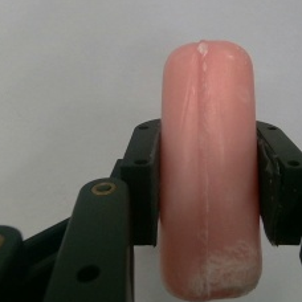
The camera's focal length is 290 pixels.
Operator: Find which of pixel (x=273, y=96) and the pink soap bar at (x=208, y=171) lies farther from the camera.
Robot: pixel (x=273, y=96)
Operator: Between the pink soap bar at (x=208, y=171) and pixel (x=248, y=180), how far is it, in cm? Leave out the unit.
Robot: 1.3
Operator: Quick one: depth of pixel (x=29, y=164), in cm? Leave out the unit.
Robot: 15.7
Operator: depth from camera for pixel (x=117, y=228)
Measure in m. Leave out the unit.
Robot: 0.063
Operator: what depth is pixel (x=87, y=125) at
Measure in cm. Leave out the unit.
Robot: 16.2
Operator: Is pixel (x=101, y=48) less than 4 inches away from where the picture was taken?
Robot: no
